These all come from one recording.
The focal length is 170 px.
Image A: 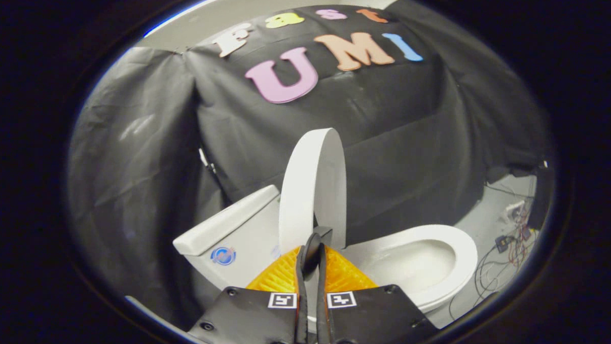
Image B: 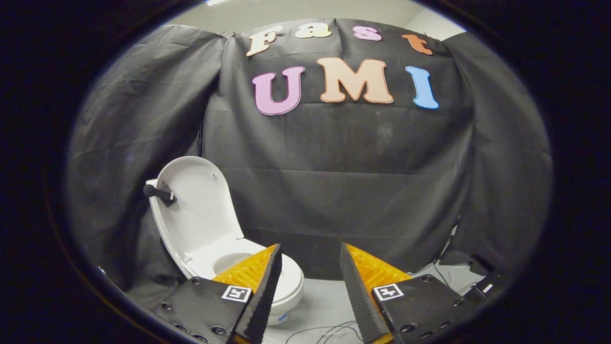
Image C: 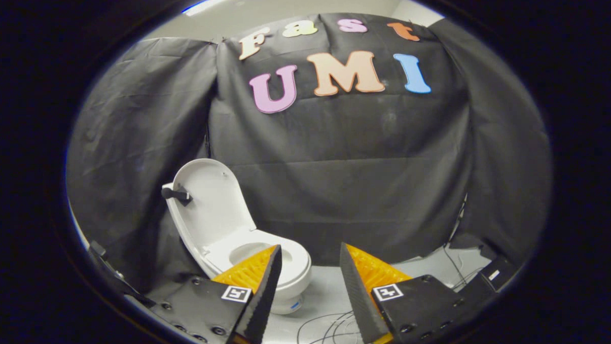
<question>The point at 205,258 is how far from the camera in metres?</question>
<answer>0.485 meters.</answer>
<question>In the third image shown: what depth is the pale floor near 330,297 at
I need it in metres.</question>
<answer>The depth is 0.515 meters.</answer>
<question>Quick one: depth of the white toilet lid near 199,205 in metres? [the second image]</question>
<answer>It's 0.557 meters away.</answer>
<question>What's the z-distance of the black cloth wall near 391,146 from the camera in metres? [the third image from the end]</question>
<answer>I'd say 0.657 meters.</answer>
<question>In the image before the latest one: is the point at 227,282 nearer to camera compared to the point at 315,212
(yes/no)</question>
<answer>yes</answer>
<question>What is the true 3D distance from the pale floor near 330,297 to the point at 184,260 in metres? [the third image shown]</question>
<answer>Roughly 0.749 meters.</answer>
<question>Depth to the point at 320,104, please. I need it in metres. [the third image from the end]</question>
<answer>It's roughly 0.653 meters from the lens.</answer>
